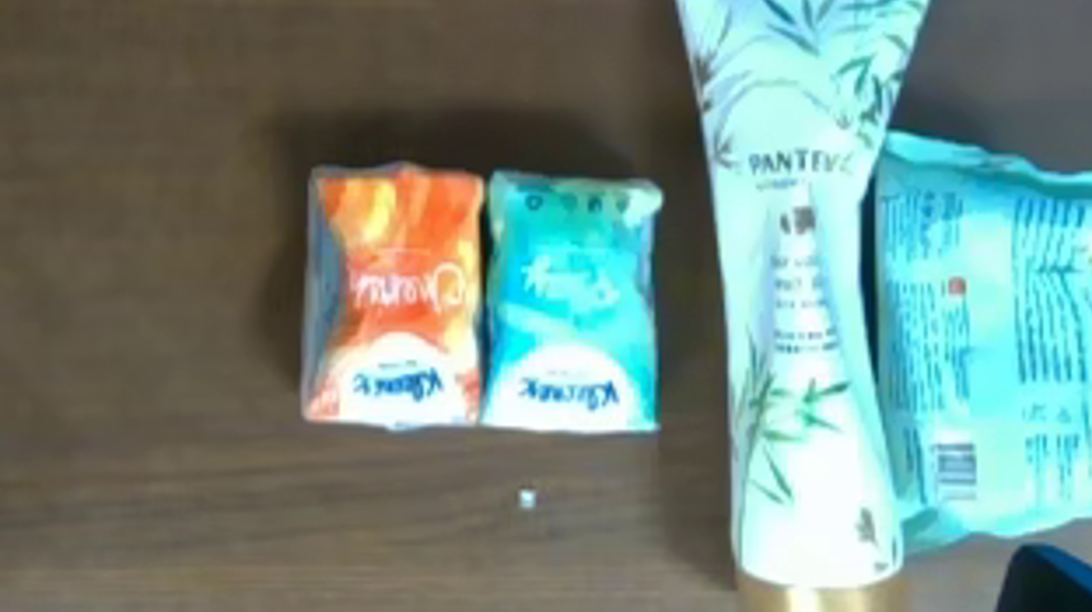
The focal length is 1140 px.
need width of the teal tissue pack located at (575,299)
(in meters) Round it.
0.05 m.
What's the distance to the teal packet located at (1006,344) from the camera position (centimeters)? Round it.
33 cm.
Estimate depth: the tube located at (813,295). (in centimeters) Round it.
31 cm.
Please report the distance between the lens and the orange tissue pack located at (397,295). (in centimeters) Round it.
33 cm.
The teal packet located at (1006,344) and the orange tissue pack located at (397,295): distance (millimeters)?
178 mm.
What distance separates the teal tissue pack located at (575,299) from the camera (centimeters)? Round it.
32 cm.
